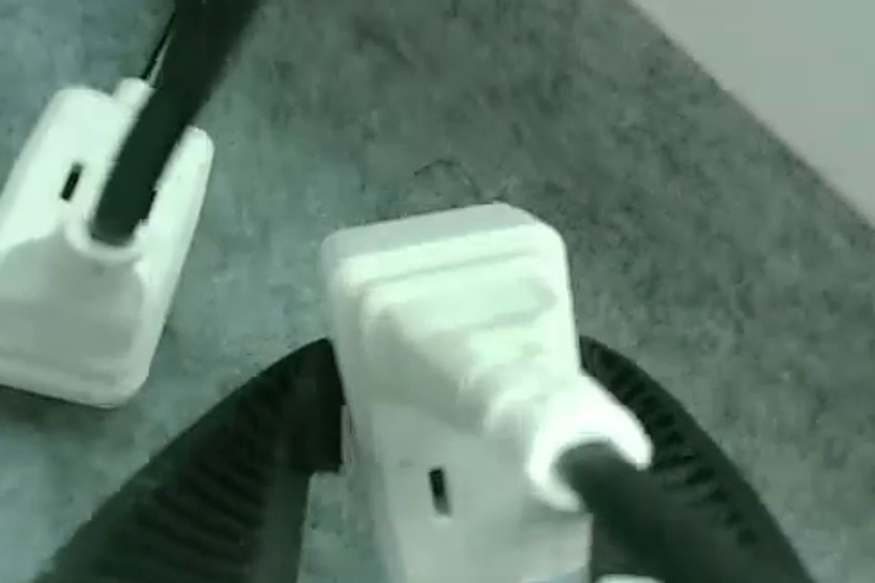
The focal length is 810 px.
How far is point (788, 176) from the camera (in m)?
0.25
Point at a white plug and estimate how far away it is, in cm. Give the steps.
Position in the image: (58, 313)
Endpoints: (31, 389), (134, 81)
Span in pixels = √((134 − 31)² + (389 − 81)²) = 325 px
Actual span ≈ 5.6 cm
Distance from the camera = focal length × actual span / span in pixels = 810 × 5.6 / 325 = 14.0 cm
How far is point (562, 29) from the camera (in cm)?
22.5
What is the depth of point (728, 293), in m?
0.22
